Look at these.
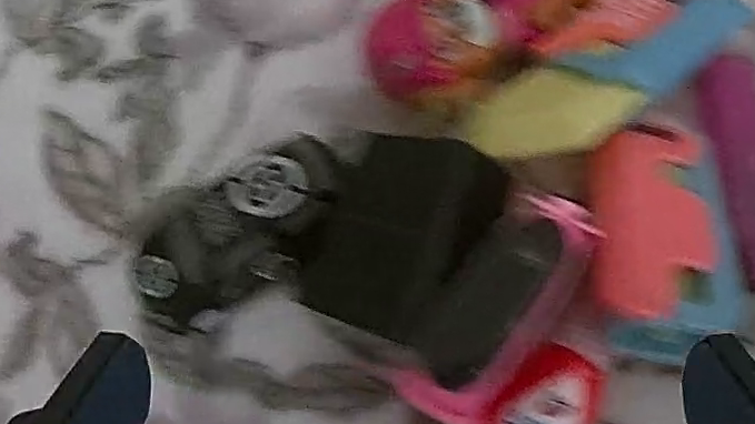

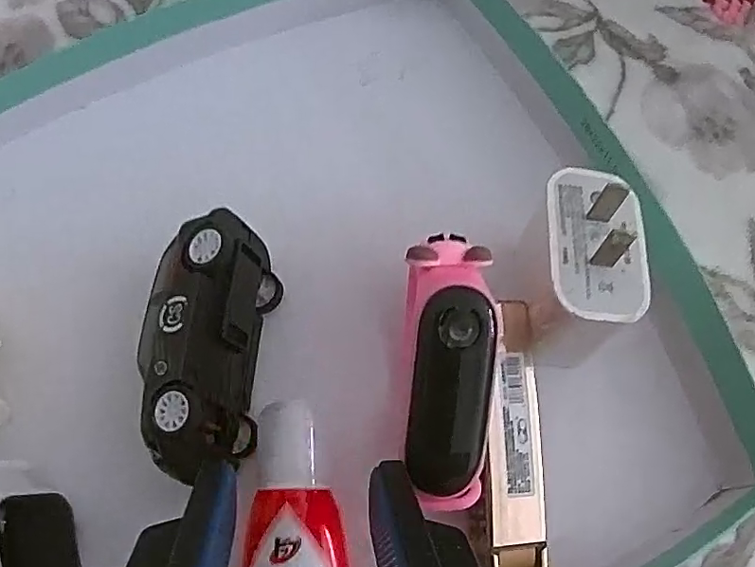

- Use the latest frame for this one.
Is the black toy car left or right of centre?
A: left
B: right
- A
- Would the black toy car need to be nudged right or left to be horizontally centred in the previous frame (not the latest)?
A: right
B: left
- A
